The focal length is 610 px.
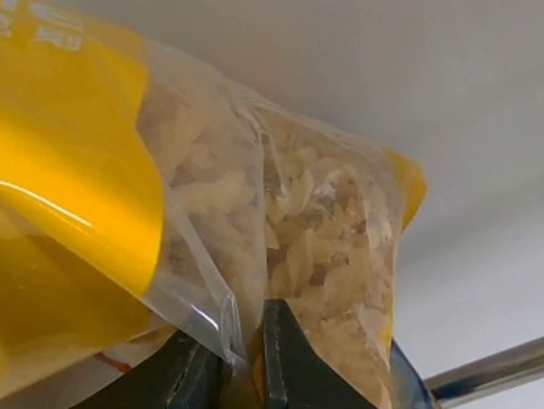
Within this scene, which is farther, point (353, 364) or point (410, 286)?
point (410, 286)

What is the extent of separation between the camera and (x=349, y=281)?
163mm

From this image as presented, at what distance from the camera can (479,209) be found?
1.419 feet

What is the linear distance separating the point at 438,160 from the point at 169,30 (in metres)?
0.192

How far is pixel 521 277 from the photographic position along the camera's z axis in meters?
0.469

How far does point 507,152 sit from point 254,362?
0.324 meters

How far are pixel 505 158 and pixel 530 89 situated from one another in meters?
0.051

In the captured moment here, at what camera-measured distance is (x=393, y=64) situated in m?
0.367

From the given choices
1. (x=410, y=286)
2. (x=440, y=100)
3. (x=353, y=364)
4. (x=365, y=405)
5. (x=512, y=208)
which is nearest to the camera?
(x=365, y=405)

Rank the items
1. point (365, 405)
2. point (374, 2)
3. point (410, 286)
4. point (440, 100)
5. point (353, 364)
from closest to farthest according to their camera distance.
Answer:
point (365, 405) < point (353, 364) < point (374, 2) < point (440, 100) < point (410, 286)

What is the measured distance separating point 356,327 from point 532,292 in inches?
14.56

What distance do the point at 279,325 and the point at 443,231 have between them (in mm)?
350

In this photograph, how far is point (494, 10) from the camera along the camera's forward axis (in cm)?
34.2

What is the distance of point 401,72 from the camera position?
0.370 m

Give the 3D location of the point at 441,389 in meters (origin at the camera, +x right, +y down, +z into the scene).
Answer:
(0.116, 0.126, 0.412)

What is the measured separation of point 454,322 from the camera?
0.508 meters

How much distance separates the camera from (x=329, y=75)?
1.223 ft

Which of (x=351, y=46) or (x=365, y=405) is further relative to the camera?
(x=351, y=46)

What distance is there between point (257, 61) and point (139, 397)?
0.990 feet

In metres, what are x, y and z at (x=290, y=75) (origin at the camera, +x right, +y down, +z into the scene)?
(0.011, -0.077, 0.372)

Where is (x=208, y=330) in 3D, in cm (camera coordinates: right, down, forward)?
(-1.2, 2.5, 11.8)

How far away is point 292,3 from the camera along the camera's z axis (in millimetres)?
343
